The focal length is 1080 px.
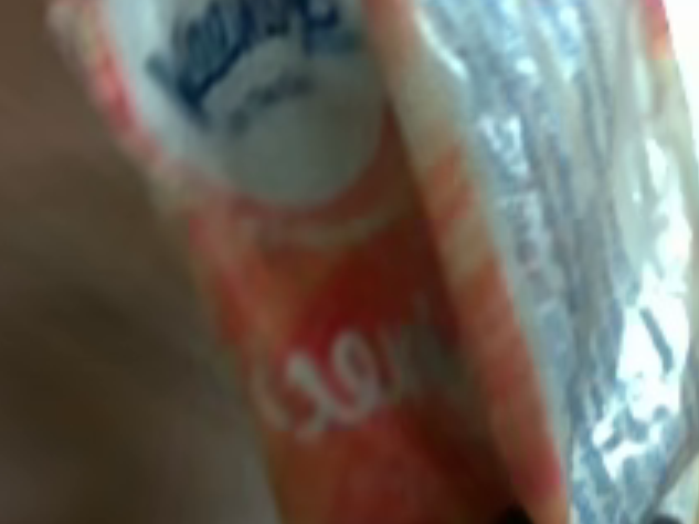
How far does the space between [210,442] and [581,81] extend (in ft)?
0.52

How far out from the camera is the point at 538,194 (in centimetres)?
8.0

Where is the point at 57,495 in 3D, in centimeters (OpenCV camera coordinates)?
(-5.1, 4.2, 21.8)

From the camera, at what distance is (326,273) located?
0.308 ft

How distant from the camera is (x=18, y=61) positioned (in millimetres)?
235

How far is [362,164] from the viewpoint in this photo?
3.43 inches

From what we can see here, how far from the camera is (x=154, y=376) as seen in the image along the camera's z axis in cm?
22.7

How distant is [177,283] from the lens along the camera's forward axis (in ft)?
0.76

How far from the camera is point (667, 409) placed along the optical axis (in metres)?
0.09

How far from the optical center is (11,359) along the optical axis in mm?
222

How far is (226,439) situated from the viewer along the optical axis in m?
0.23

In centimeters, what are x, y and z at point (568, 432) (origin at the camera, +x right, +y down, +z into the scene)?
(1.7, 1.3, 8.1)

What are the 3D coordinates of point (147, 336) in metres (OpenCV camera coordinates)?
(-0.038, 0.014, 0.228)
